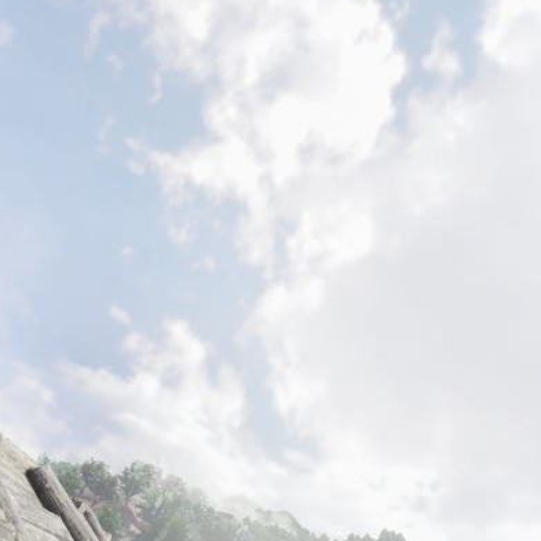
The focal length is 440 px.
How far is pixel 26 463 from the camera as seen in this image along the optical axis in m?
7.90

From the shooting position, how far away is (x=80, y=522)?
7.37 metres

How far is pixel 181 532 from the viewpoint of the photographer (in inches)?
1884

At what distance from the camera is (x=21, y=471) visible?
7.79 m

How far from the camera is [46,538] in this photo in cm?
615

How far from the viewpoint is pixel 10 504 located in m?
5.72

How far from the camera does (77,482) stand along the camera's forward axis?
4284 centimetres
